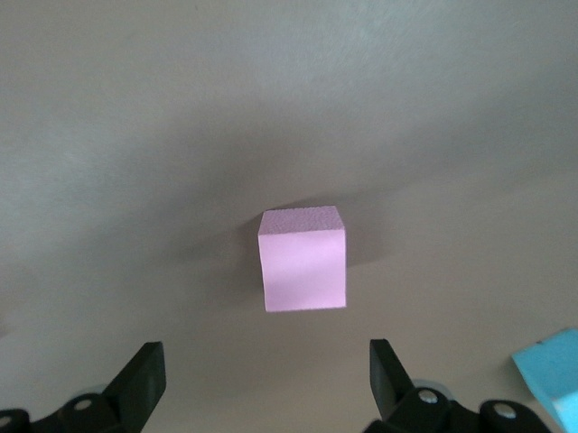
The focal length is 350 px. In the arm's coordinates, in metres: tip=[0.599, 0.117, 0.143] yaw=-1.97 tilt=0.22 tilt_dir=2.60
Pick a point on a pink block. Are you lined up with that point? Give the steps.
Pink block: pixel (302, 241)
Going straight down, the gripper lands at: (278, 265)
Error right in the image ≈ 0.016 m
Error up in the image ≈ 0.019 m
Image right, in the arm's axes = (cos(yaw), sin(yaw)) = (cos(-1.97), sin(-1.97)) = (-0.389, -0.921)
Image up, in the arm's axes = (-sin(yaw), cos(yaw)) = (0.921, -0.389)
Move = error right × image right + error up × image up = 0.016 × (-0.389, -0.921) + 0.019 × (0.921, -0.389) = (0.011, -0.022) m
New position = tip + move = (0.599, 0.117) + (0.011, -0.022) = (0.610, 0.095) m
Length of the move = √(0.011² + (-0.022)²) = 0.025 m
Lined up (within 0.02 m)? 0.025 ≥ 0.02, so no
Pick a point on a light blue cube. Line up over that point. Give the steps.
Light blue cube: pixel (546, 364)
Going straight down, the gripper lands at: (278, 265)
Error right in the image ≈ 0.247 m
Error up in the image ≈ -0.128 m
Image right, in the arm's axes = (cos(yaw), sin(yaw)) = (cos(-1.97), sin(-1.97)) = (-0.389, -0.921)
Image up, in the arm's axes = (-sin(yaw), cos(yaw)) = (0.921, -0.389)
Move = error right × image right + error up × image up = 0.247 × (-0.389, -0.921) + (-0.128) × (0.921, -0.389) = (-0.214, -0.178) m
New position = tip + move = (0.599, 0.117) + (-0.214, -0.178) = (0.385, -0.061) m
Length of the move = √((-0.214)² + (-0.178)²) = 0.278 m
Lined up before moving (within 0.02 m)? 0.278 ≥ 0.02, so no
